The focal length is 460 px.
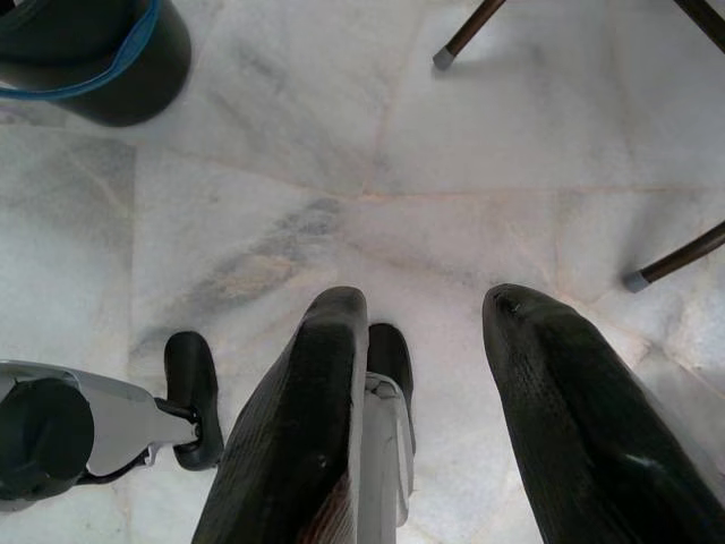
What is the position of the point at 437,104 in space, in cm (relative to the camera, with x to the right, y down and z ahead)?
(11.1, -23.1, 65.8)

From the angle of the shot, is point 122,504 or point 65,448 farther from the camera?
point 122,504

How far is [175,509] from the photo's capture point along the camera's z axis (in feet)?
2.24

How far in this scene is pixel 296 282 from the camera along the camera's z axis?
2.174 feet

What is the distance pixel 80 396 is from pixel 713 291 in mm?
746

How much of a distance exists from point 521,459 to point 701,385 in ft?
2.31

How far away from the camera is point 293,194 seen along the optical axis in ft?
2.19

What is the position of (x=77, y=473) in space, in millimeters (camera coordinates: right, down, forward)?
(-209, 153, 339)

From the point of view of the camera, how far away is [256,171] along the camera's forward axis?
67.6cm

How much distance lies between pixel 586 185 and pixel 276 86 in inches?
18.39

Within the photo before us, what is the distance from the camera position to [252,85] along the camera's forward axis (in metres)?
0.68

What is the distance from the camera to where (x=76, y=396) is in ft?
1.14

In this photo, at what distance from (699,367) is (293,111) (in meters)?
0.67

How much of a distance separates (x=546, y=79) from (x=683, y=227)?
0.28 m

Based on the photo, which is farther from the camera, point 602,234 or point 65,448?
point 602,234

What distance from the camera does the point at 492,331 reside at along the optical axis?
0.302ft

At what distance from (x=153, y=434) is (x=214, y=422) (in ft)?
0.50

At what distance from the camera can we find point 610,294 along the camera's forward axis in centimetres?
63.1

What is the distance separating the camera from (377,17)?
671 mm

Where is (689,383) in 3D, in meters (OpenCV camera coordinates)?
(0.445, 0.159, 0.619)
